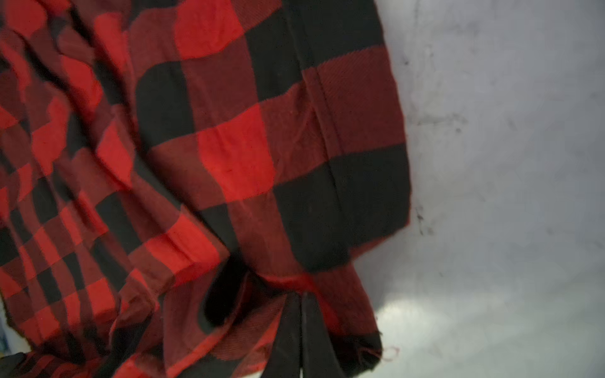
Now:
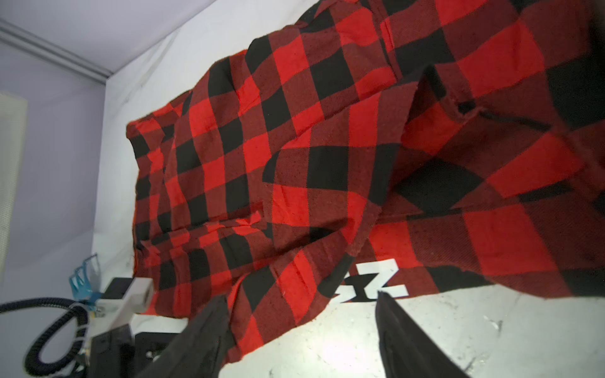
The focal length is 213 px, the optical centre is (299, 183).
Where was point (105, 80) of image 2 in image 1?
out of view
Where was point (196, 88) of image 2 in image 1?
out of view
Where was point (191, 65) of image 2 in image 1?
out of view
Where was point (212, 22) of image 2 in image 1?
out of view
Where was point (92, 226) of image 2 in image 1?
out of view
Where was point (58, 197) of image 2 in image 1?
out of view
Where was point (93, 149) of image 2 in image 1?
out of view
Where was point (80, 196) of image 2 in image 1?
out of view
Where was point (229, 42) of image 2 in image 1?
out of view
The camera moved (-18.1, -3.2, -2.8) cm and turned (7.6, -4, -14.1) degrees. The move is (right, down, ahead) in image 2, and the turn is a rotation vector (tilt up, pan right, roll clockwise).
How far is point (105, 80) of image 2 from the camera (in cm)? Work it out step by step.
Match in image 1: out of view, so can't triangulate
Depth ≈ 56.4 cm
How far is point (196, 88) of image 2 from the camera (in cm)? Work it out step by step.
Match in image 1: out of view, so can't triangulate
Depth ≈ 30.8 cm
